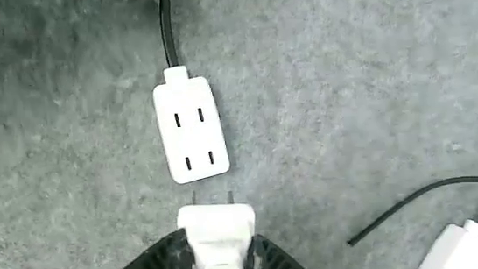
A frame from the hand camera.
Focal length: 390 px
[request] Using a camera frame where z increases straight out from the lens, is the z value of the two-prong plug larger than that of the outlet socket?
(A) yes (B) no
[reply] B
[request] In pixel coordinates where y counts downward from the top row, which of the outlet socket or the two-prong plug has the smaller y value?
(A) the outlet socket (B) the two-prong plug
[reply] A
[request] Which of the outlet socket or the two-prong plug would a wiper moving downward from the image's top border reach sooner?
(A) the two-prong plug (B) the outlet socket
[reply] B
